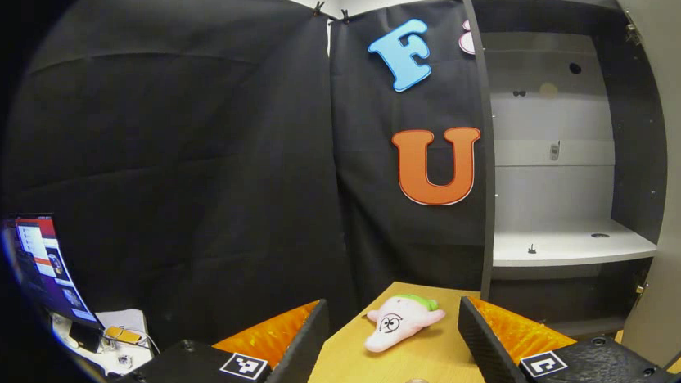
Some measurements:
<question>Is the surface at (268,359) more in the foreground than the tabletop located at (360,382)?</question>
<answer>Yes.</answer>
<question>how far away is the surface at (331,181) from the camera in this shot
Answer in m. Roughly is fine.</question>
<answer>1.03 meters.</answer>
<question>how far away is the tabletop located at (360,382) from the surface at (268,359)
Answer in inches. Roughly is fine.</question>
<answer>22 inches.</answer>
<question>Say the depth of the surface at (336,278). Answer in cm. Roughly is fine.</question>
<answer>106 centimeters.</answer>
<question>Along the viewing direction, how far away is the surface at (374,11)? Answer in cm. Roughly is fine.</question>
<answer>92 centimeters.</answer>
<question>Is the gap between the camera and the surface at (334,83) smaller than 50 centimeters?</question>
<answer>No.</answer>
